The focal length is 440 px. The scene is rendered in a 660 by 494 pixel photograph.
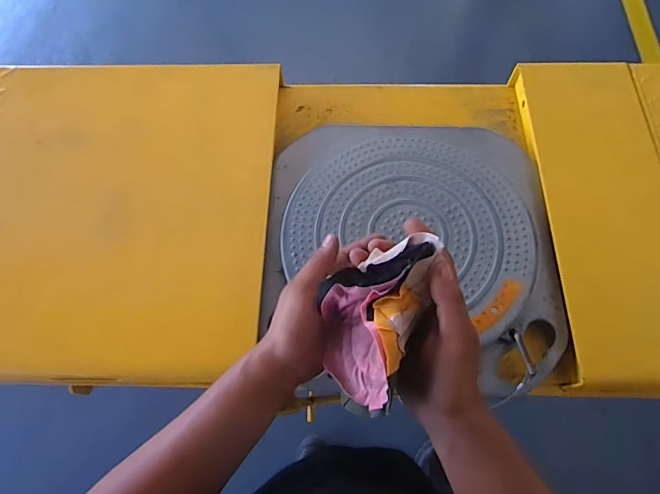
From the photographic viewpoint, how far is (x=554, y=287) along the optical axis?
1.852 ft

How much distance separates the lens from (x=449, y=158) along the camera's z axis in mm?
630

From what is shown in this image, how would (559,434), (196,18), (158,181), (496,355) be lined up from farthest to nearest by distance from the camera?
(196,18)
(559,434)
(158,181)
(496,355)

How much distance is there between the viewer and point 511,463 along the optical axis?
32.5cm

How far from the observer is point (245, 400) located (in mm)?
402

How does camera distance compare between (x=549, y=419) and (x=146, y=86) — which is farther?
(x=549, y=419)

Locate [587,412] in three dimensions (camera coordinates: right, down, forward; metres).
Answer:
(0.833, 0.536, 1.418)

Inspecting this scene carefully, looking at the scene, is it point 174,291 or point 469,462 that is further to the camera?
point 174,291

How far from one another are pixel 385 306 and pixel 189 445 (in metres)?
0.218

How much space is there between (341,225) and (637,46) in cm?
227.9

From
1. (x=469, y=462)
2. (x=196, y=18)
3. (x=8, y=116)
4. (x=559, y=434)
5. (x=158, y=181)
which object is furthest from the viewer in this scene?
(x=196, y=18)

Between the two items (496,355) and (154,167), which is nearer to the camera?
(496,355)

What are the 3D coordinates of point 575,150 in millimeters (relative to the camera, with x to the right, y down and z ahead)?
(384, -152, 685)

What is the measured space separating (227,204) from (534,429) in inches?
57.87

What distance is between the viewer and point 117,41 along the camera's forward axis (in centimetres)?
225.2

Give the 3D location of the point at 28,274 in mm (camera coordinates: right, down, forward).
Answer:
(-391, 35, 566)

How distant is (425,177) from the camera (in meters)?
0.617

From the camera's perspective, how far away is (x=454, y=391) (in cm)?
32.6

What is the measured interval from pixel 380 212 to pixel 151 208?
0.310 metres

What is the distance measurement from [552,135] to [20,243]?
798 millimetres

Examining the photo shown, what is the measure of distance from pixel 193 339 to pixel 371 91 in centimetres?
49.5

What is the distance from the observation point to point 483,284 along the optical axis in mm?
555

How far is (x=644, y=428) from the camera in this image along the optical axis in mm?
1257
